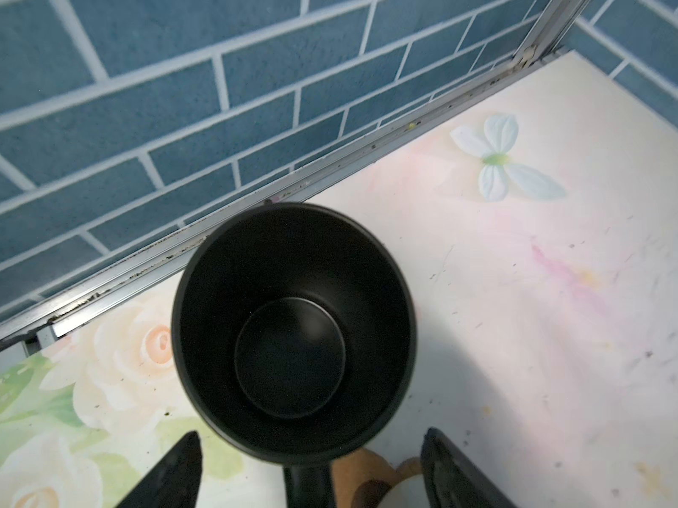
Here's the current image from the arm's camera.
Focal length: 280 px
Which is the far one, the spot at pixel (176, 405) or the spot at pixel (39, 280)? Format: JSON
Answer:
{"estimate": "spot at pixel (39, 280)"}
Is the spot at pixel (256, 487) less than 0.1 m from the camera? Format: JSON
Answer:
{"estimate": false}
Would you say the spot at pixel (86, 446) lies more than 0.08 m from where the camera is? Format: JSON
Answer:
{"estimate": true}
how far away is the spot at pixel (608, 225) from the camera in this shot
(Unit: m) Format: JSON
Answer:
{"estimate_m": 0.294}
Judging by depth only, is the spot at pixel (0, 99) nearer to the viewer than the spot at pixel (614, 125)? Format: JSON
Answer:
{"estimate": true}
